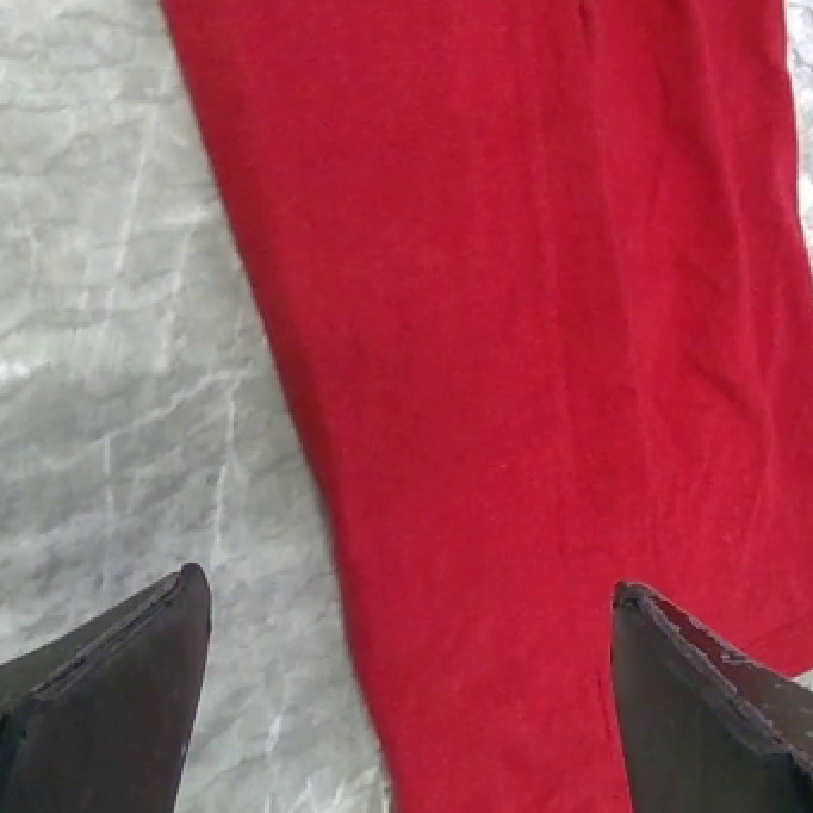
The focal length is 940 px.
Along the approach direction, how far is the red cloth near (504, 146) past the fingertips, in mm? 173 millimetres
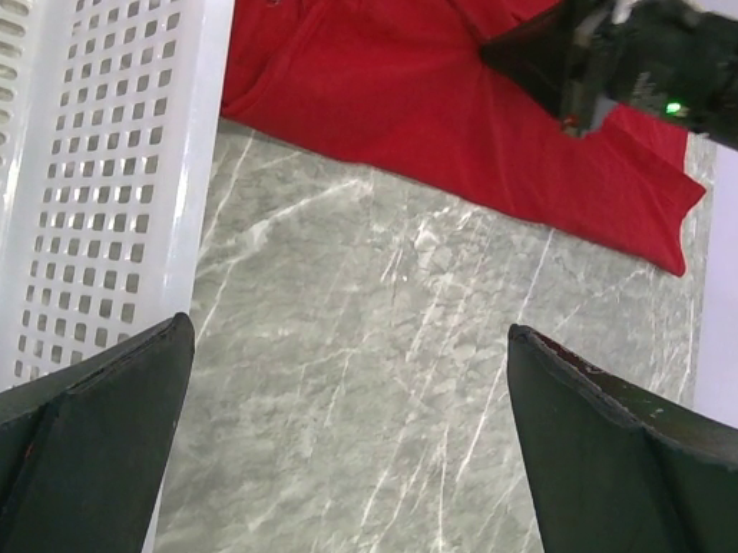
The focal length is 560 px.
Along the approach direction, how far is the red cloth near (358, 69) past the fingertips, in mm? 241 millimetres
